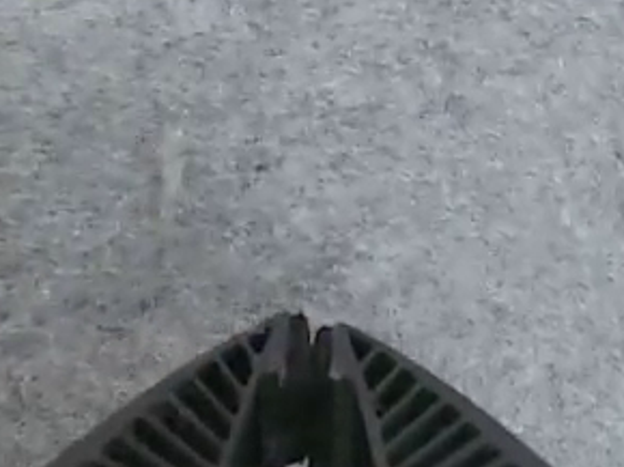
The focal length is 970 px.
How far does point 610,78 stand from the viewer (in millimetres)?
343

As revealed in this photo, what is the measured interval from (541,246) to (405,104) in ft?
0.210

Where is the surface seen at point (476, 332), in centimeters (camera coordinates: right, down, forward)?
(4.8, 2.9, 28.2)

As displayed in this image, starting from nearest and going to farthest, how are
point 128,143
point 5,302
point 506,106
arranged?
point 5,302 < point 128,143 < point 506,106

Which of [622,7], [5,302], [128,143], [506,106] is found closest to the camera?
[5,302]

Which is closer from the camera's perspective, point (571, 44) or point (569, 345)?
point (569, 345)

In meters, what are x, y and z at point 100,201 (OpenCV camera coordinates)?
(-0.058, -0.009, 0.274)

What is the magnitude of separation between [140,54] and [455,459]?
0.731 feet

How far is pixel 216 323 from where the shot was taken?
265 millimetres

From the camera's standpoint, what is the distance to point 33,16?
0.297 m

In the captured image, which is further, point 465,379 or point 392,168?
point 392,168

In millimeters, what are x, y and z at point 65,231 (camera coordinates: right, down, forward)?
(-66, -1, 267)

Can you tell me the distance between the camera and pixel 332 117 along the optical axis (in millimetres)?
306

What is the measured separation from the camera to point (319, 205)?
0.290 m

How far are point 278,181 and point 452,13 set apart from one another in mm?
100

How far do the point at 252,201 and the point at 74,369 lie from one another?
0.226 ft

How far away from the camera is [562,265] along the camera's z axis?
300mm

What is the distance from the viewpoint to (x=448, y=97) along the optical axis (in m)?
0.321

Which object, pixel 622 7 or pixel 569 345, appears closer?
pixel 569 345

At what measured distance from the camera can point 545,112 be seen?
0.328 metres

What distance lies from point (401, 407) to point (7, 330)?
6.44 inches

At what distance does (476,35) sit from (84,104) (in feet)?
0.452

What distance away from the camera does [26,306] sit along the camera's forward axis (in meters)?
0.255
